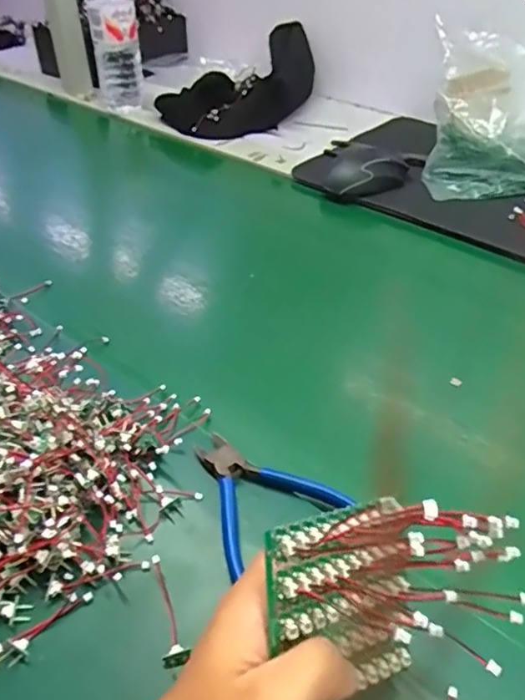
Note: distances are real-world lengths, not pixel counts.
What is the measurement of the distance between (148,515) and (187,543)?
3.5 centimetres

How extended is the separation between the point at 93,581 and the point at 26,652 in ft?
0.16

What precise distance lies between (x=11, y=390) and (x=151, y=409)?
0.10m

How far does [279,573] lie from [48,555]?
170 mm

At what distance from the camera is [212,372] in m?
1.48

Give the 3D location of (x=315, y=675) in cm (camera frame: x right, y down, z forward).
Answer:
(2.1, 13.0, 22.9)

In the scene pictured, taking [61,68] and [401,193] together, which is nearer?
[401,193]

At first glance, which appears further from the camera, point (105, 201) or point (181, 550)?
point (105, 201)

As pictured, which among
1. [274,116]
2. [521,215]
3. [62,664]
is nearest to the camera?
[62,664]

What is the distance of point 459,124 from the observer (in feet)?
2.37

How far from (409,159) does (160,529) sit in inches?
24.31

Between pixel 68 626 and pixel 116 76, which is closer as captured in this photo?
pixel 68 626

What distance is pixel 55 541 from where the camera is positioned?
1.130 ft

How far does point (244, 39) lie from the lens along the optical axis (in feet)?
4.32

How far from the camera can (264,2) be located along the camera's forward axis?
1322mm

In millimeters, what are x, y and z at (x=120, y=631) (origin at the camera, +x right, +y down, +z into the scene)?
(-82, 163, 329)

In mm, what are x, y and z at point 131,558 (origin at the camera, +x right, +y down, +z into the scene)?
(-82, 130, 356)

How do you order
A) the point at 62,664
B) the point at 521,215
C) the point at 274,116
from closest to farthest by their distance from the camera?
the point at 62,664 → the point at 521,215 → the point at 274,116

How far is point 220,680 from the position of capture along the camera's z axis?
225 millimetres

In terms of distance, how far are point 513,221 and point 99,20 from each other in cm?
68.8

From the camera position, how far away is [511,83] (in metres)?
0.79

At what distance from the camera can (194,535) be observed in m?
0.37

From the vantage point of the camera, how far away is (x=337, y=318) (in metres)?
1.35
